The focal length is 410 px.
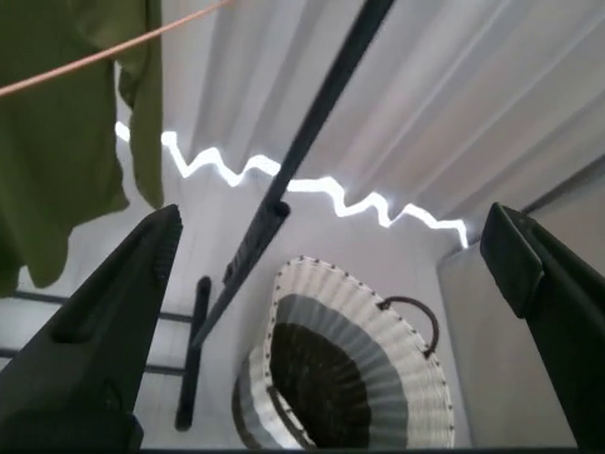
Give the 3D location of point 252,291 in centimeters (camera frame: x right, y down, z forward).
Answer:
(-15.4, 20.2, 127.1)

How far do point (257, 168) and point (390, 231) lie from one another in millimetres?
577

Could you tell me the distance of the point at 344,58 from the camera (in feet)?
1.08

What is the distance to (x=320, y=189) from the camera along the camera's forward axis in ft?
5.12

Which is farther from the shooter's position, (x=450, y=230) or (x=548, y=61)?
(x=450, y=230)

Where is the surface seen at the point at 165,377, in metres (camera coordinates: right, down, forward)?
(-0.356, 0.393, 1.054)

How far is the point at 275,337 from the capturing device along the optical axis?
107.1 cm

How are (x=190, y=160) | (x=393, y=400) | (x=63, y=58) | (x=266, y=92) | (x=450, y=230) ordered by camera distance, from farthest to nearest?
(x=450, y=230) → (x=190, y=160) → (x=266, y=92) → (x=393, y=400) → (x=63, y=58)

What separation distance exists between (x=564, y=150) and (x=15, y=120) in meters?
1.51

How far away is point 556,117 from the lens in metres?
1.24

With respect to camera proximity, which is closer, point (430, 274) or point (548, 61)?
point (548, 61)

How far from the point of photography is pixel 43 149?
0.49 m

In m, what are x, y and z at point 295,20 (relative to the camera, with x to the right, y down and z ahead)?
(-0.016, -0.494, 0.966)

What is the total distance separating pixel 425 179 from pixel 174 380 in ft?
3.50

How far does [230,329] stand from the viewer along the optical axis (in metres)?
1.18

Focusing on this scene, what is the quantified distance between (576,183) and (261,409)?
1199 mm

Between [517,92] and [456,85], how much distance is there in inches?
7.08

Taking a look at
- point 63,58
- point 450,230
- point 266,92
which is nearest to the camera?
point 63,58

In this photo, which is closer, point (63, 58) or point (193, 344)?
point (63, 58)

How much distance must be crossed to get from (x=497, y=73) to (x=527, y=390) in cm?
88.9

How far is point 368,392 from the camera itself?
103.8 cm

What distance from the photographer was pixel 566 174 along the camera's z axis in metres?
1.38

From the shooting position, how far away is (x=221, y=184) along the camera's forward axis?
1.40 m
